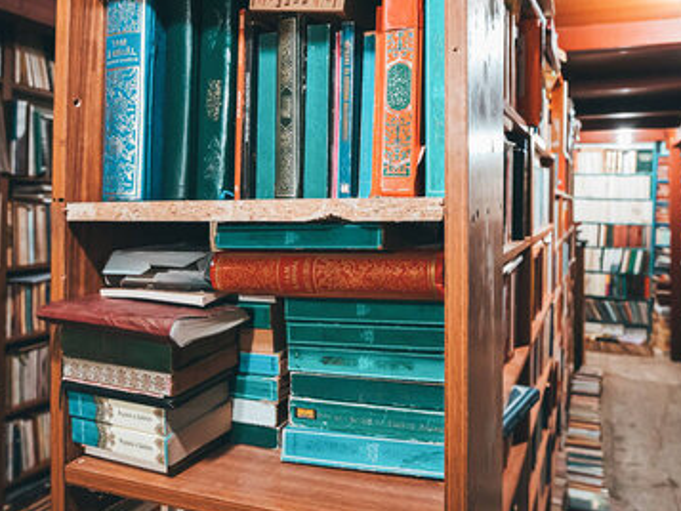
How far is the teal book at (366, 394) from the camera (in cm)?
72.4
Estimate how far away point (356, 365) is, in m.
0.724
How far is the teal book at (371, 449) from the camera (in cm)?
71.0
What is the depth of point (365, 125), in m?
0.698
